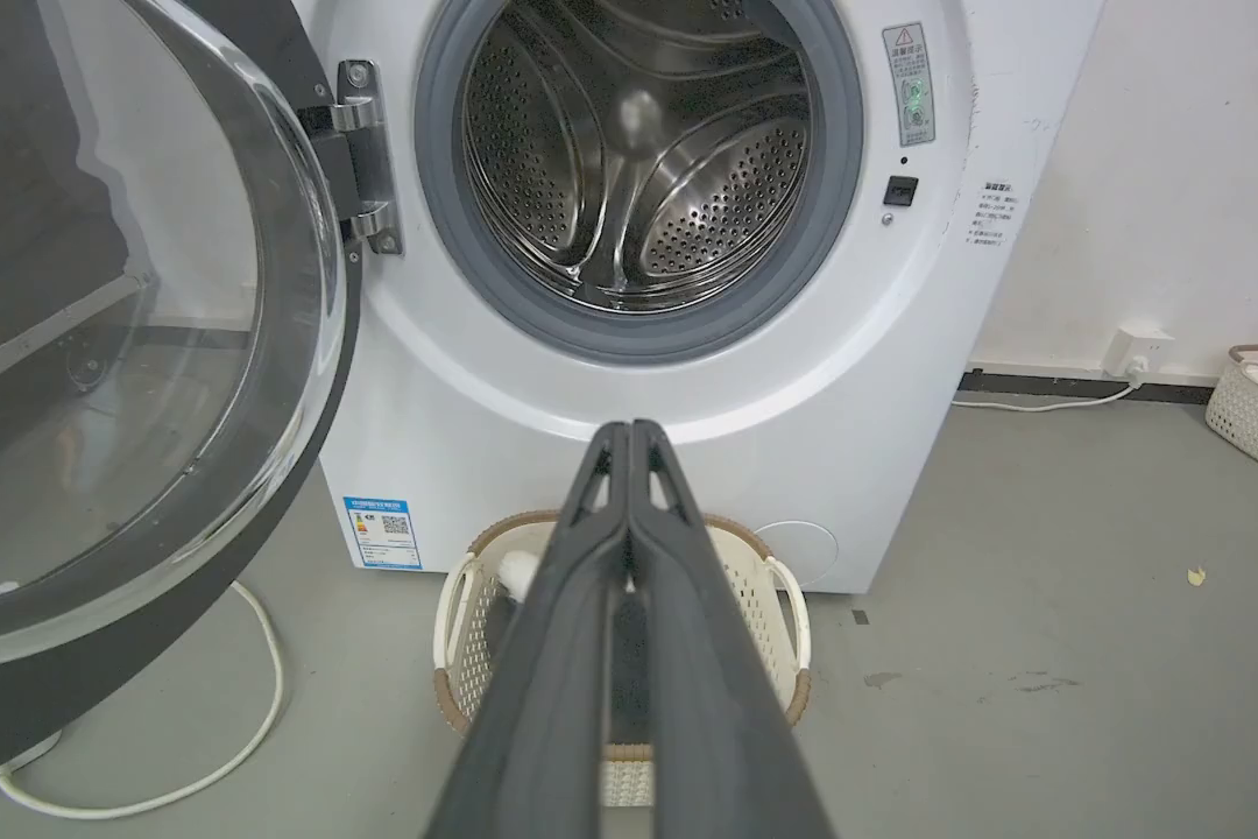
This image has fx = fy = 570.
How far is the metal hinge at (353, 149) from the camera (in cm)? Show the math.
Real span ≈ 12.5 cm
Edges: (341, 62), (367, 241)
Apparent span = √((367 - 341)² + (241 - 62)²) = 181 px
Distance = focal length · real span / apparent span = 570 · 12.5 / 181 = 39.4 cm
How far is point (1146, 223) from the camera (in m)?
0.946
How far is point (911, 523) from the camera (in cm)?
81.5
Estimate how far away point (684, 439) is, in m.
0.542
